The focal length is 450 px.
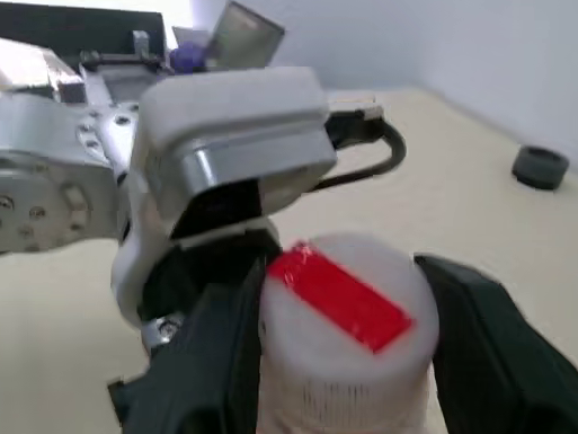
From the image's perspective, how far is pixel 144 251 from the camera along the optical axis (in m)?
0.150

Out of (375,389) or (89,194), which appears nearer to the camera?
(375,389)

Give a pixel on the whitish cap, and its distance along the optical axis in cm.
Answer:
[348, 302], 8.5 cm

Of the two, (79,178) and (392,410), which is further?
(79,178)

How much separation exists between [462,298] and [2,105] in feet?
0.606

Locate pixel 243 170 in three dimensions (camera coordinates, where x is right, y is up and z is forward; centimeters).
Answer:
(-1.0, 1.0, 9.9)

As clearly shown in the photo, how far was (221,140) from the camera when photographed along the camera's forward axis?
0.326 ft

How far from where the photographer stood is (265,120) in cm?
10.2

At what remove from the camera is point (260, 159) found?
0.331 ft

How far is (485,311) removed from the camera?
71 mm

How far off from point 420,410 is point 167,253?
9.5 cm

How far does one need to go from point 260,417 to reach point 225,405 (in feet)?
0.141

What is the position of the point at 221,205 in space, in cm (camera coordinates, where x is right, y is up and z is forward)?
(-1.7, 0.3, 11.1)

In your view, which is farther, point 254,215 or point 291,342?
point 254,215

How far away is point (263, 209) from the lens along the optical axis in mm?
130

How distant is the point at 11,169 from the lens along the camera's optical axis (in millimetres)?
163

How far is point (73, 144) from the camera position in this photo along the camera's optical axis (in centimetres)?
17.7
